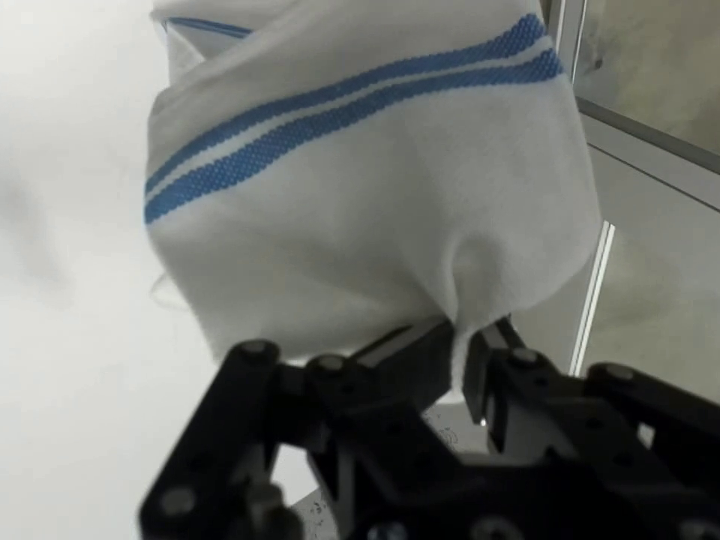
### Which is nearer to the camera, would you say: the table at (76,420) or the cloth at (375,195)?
The cloth

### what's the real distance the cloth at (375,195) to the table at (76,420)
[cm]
65.8 centimetres

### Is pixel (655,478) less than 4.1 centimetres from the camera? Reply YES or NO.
NO

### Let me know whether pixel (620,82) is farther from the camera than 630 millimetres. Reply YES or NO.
YES

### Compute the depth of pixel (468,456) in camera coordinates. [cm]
9.4 centimetres

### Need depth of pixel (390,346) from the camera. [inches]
5.3 inches

